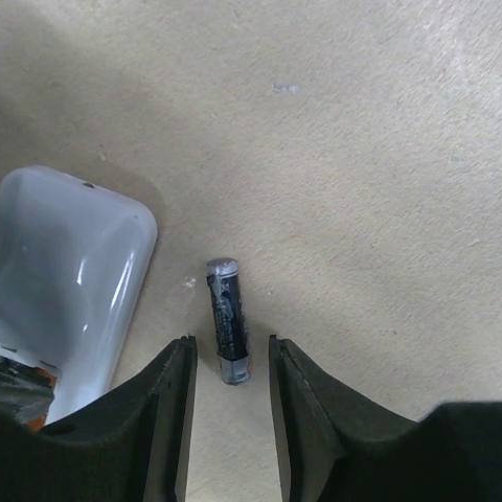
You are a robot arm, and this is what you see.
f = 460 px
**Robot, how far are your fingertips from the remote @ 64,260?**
Looks like 0.058 meters.

